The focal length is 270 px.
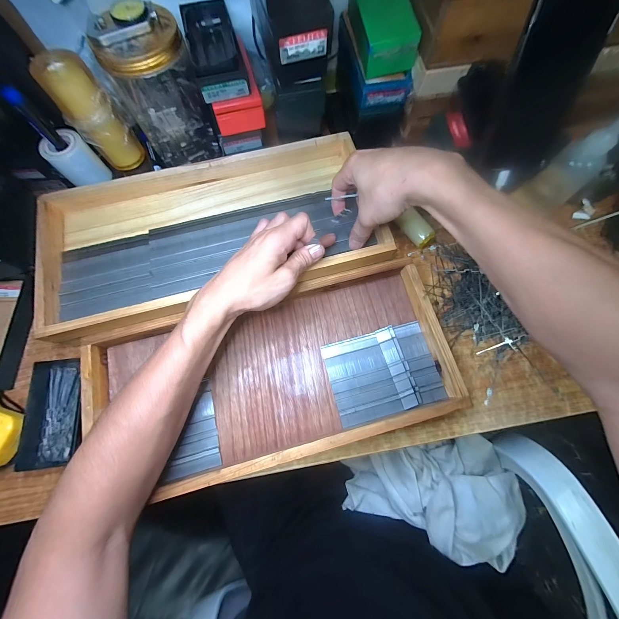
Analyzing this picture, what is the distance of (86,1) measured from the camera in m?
0.337

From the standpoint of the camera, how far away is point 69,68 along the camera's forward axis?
30.5 centimetres

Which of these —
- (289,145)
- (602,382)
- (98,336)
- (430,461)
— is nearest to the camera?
(602,382)

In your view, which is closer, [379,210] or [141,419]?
[141,419]

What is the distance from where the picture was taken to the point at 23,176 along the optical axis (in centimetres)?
39.1

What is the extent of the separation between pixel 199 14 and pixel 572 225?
60.8 centimetres

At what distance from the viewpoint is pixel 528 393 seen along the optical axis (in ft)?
1.126

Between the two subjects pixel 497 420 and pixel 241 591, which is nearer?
pixel 497 420

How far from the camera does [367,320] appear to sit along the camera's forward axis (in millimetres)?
367

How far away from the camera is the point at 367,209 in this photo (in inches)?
11.24

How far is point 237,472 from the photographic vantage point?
0.943 ft

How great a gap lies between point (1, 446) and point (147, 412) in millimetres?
226

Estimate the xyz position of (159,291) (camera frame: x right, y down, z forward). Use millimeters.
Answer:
(-191, -23, 339)

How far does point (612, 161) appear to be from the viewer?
39.7 centimetres

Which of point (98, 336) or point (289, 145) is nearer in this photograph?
point (98, 336)

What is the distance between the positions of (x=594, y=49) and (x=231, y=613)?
84.7 centimetres

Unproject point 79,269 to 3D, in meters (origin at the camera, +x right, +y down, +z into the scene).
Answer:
(-0.306, -0.054, 0.355)

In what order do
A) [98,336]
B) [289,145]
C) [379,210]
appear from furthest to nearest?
[289,145]
[98,336]
[379,210]

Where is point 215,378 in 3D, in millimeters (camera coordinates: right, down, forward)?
(-121, 89, 344)

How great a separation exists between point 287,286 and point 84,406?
27.6 cm

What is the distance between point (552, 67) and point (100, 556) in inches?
22.18

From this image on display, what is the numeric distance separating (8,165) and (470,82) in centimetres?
62.1

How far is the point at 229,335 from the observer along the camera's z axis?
35.9 centimetres
